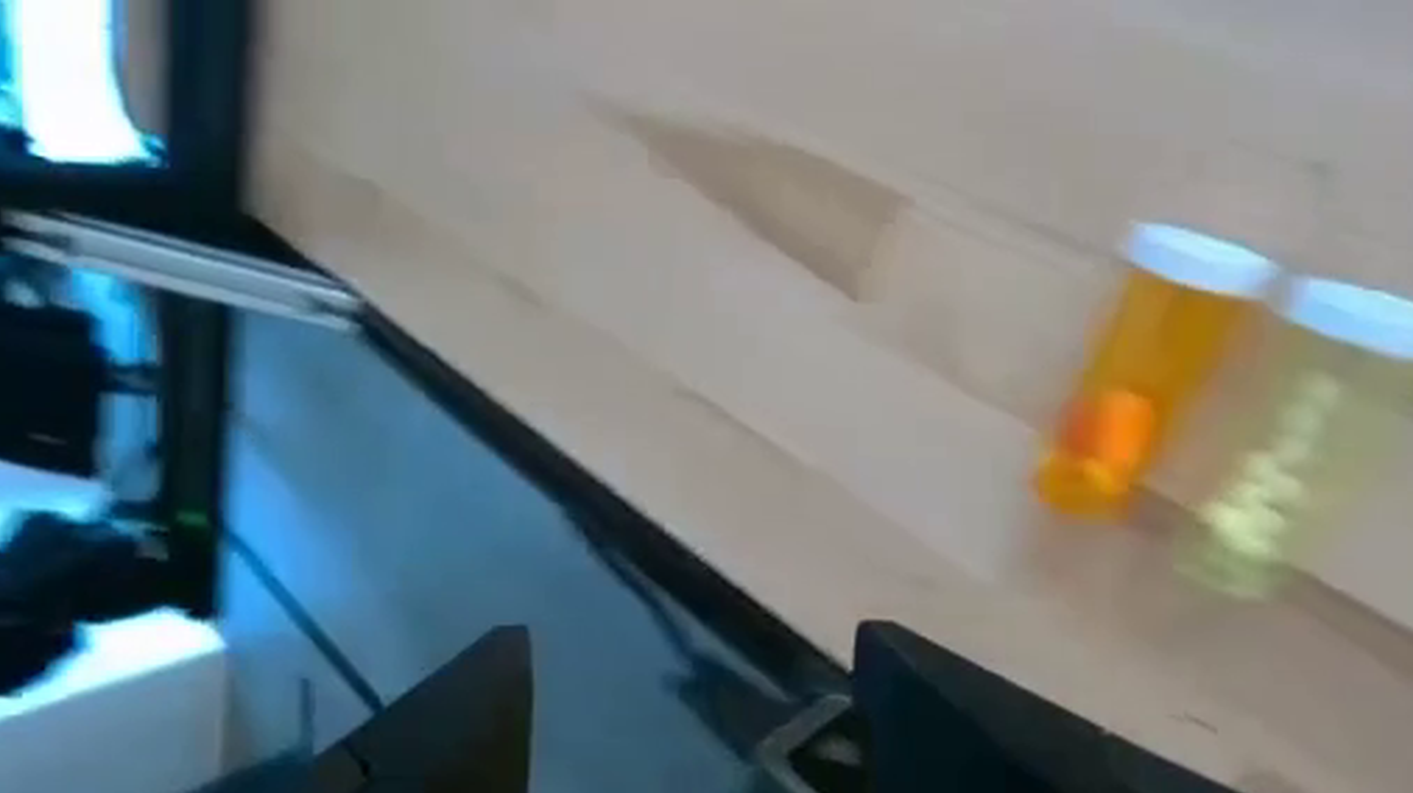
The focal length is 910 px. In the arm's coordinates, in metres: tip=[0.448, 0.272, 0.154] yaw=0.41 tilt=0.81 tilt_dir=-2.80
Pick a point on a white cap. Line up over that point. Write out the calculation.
White cap: at (1177, 252)
Where the gripper would land: (1130, 451)
Error right in the picture ≈ 0.005 m
Error up in the picture ≈ 0.044 m
Picture right, in the arm's axes = (cos(yaw), sin(yaw)) = (cos(0.41), sin(0.41)) = (0.917, 0.399)
Picture up, in the arm's axes = (-sin(yaw), cos(yaw)) = (-0.399, 0.917)
Move = error right * picture right + error up * picture up = 0.005 * (0.917, 0.399) + 0.044 * (-0.399, 0.917) = (-0.013, 0.042) m
New position = tip + move = (0.448, 0.272) + (-0.013, 0.042) = (0.435, 0.314) m
Distance to move = sqrt((-0.013)^2 + 0.042^2) = 0.044 m
Lined up before moving (within 0.02 m)? 0.044 >= 0.02, so no
